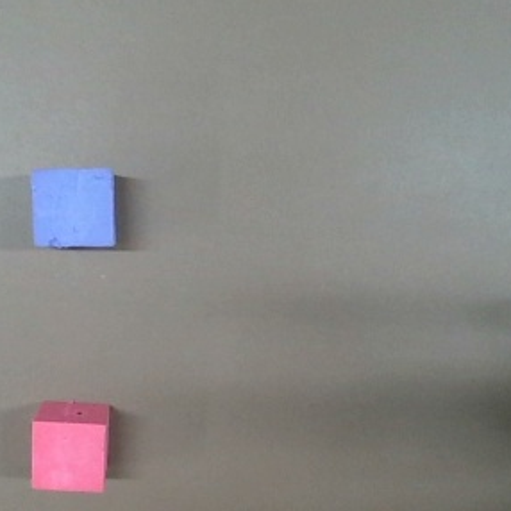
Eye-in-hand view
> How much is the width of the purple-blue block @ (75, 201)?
6.1cm
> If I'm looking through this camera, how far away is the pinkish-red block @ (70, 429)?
56.2cm
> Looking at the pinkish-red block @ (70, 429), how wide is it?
6.0cm
